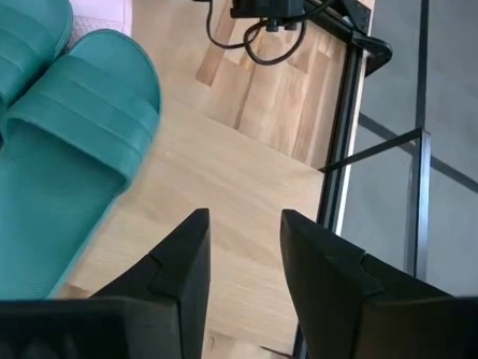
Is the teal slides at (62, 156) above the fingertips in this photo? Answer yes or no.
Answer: Yes
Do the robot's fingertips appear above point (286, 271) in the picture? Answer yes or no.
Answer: Yes
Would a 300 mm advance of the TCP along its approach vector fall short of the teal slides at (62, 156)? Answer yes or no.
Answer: no
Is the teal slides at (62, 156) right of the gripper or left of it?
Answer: Left!
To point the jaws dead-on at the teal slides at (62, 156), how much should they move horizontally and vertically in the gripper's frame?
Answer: Left 136 mm, then down 37 mm
